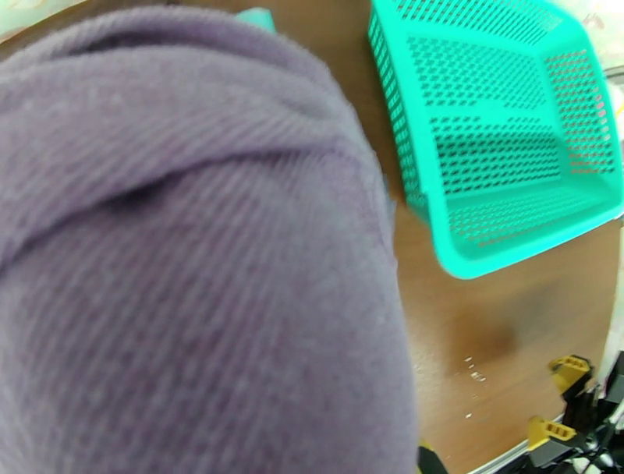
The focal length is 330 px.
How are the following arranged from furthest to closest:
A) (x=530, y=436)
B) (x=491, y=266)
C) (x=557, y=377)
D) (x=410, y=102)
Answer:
(x=557, y=377) > (x=530, y=436) > (x=491, y=266) > (x=410, y=102)

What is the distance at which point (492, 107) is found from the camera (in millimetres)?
292

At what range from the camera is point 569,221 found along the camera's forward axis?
22.3 cm

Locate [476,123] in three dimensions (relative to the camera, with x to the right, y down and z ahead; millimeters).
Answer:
(189, -130, 291)

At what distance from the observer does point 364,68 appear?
0.27 m

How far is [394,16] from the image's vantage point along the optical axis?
16.8 centimetres

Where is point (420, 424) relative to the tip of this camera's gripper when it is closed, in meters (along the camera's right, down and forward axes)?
(0.148, 0.170, 0.246)

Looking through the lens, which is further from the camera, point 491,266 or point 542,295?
point 542,295

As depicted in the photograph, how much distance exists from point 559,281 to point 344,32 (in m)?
0.43

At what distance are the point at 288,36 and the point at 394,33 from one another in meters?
0.13

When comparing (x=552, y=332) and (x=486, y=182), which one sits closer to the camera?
(x=486, y=182)

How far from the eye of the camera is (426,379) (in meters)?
0.33

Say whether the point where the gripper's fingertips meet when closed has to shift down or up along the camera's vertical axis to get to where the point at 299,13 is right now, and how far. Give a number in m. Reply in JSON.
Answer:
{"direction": "up", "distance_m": 0.272}

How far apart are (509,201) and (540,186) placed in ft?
0.28

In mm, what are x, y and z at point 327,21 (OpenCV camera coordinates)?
(29, -217, 260)

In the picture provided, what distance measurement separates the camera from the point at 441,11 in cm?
23.1

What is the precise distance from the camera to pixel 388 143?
0.28m

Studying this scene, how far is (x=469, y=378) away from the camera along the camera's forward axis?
0.34m

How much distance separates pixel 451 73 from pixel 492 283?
9.29 inches

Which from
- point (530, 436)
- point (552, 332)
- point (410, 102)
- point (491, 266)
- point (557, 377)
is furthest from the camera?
point (552, 332)

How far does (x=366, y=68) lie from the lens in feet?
0.89

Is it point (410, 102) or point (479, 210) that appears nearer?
point (410, 102)

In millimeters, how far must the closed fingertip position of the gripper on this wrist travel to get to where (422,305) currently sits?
253

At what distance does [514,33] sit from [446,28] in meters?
0.11

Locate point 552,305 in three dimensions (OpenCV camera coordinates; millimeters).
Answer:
(365, 84, 352)

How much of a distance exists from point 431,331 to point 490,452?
30.8 cm
